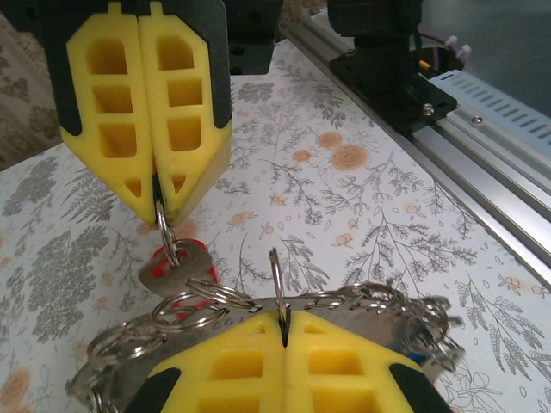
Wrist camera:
the spot at pixel (120, 74) depth estimate = 106 millimeters
the spot at pixel (34, 161) depth value = 589 millimeters
the spot at pixel (383, 158) distance from the spot at pixel (432, 168) = 50 millimeters
dist the spot at pixel (479, 87) to the spot at pixel (120, 74) = 403 millimeters
farther item, the spot at pixel (479, 87) vs the spot at pixel (238, 253) = the spot at pixel (479, 87)
lens-to-spot at pixel (432, 168) distance = 328 millimeters
